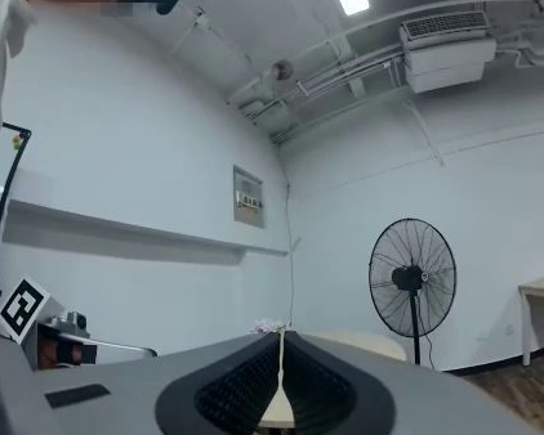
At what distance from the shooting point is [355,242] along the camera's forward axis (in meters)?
1.928

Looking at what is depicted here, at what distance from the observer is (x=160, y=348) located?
3.172ft

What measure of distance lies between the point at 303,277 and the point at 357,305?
2.232 feet

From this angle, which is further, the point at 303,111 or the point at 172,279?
the point at 303,111

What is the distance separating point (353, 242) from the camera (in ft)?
6.356

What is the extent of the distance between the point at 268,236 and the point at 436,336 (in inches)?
74.58

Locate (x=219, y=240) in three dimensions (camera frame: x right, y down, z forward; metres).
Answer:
(-0.393, 0.166, 1.440)

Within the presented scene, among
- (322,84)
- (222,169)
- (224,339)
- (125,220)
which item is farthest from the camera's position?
(322,84)

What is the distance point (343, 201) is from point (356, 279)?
2.876 ft

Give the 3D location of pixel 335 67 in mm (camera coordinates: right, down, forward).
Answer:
(667, -1669, 1816)

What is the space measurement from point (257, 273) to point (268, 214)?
0.654m

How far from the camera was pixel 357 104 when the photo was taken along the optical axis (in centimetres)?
213.9

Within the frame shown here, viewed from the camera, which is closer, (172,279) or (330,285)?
(172,279)

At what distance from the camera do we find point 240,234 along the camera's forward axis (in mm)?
1641

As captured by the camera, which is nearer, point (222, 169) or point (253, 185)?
point (222, 169)

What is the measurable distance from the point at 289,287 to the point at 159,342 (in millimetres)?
1488

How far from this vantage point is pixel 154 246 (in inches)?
45.70

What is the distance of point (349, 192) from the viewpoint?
2.092 m

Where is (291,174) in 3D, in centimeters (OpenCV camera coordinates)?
(26.4, -58.2, 259.1)

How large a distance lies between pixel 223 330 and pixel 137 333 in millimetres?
678

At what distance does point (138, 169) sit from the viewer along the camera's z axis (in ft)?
3.424

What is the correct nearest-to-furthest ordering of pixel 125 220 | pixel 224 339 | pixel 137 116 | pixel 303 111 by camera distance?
pixel 125 220, pixel 137 116, pixel 224 339, pixel 303 111

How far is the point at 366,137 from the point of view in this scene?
82.91 inches
